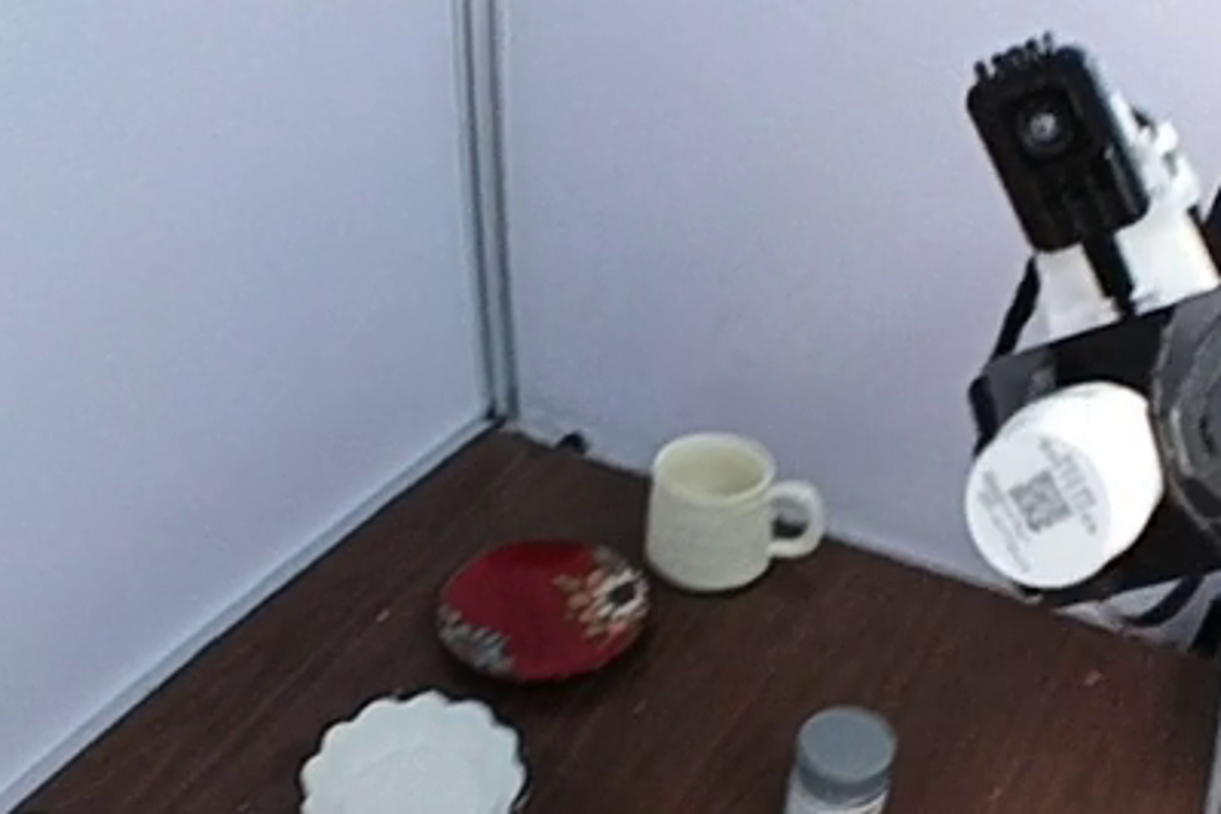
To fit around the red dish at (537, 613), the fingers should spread 15.5 centimetres.
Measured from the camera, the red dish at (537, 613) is 76.4 centimetres away.
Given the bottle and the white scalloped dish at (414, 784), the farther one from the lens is the white scalloped dish.
